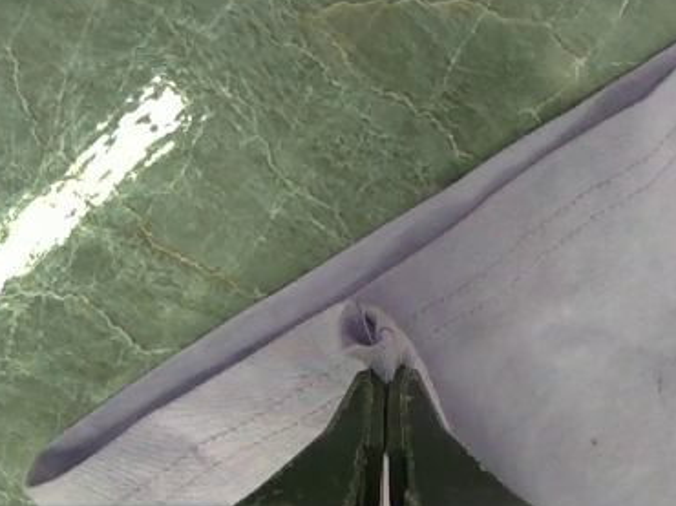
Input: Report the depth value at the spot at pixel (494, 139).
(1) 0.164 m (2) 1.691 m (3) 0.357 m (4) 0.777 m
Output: (1)
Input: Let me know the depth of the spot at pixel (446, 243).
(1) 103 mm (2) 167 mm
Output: (2)
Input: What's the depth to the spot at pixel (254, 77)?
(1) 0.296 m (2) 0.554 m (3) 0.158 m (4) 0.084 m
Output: (3)
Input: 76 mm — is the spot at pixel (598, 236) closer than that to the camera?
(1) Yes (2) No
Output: (2)
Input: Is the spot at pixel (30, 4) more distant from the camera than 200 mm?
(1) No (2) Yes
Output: (1)
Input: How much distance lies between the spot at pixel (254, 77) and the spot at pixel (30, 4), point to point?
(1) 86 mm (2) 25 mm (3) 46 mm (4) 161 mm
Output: (3)
